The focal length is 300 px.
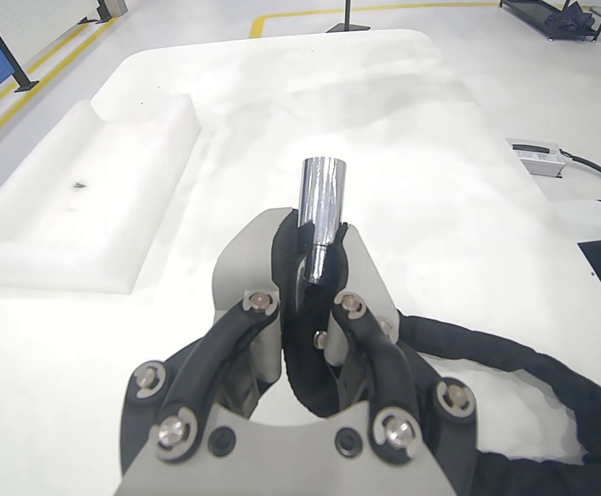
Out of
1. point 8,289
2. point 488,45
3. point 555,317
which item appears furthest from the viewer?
point 488,45

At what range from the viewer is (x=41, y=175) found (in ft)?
1.016

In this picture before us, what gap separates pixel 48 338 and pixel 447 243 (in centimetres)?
34.7

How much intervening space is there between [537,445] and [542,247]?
160mm

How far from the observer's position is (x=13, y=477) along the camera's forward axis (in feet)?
0.571

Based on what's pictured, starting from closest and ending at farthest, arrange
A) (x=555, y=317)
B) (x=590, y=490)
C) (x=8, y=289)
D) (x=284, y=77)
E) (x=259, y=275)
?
(x=259, y=275), (x=590, y=490), (x=555, y=317), (x=8, y=289), (x=284, y=77)

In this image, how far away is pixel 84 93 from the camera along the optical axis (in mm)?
1870

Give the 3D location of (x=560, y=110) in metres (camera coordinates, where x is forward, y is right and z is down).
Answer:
(1.459, 1.342, -0.705)

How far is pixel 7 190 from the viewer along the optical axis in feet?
0.908

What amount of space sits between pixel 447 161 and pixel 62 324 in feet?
1.344

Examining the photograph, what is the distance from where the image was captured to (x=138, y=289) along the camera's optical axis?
255mm

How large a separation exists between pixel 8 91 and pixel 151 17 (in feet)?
5.154

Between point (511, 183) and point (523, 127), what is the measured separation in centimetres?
148.4

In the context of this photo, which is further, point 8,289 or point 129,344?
point 8,289

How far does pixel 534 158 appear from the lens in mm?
1144

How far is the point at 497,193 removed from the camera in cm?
29.9

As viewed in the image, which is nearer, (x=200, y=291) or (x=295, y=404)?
(x=295, y=404)

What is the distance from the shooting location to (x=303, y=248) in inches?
4.65

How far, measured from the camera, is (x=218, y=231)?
0.944 feet

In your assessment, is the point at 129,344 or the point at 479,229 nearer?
the point at 129,344

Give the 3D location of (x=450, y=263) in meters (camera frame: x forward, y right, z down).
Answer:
(0.255, 0.127, 0.013)

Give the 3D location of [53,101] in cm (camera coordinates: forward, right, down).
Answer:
(183.3, -168.6, -99.7)
